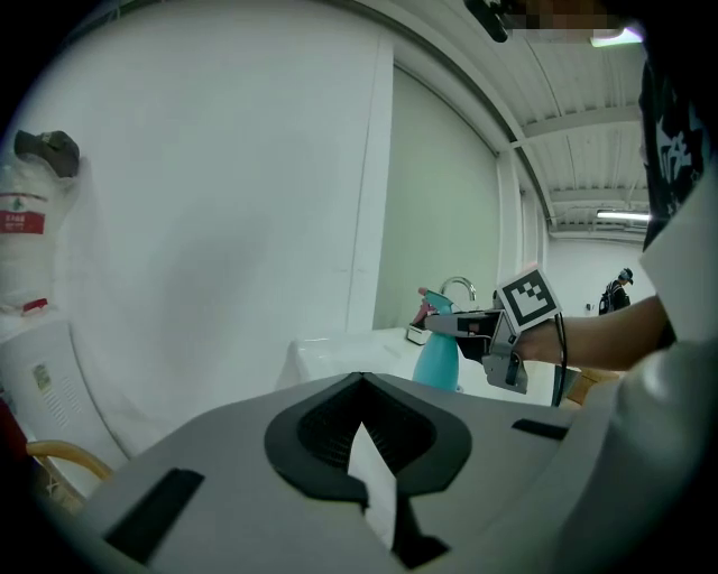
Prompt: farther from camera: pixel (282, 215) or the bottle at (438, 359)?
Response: Pixel (282, 215)

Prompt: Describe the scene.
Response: A fisheye view shows a white-walled room with a sink and a curved metal faucet. A person's arm, fitted with a gripper device carrying a black-and-white square marker, reaches toward a spray bottle. Another person wearing a cap stands in the background, and a water dispenser is on the left.

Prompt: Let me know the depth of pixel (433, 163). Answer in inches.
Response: 33 in

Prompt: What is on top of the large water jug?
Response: A dark cap

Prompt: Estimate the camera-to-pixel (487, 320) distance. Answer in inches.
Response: 8 in

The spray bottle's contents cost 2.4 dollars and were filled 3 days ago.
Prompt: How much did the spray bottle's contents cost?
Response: 2.4 dollars

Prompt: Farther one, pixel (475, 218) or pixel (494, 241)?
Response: Pixel (494, 241)

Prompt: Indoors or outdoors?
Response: Indoors

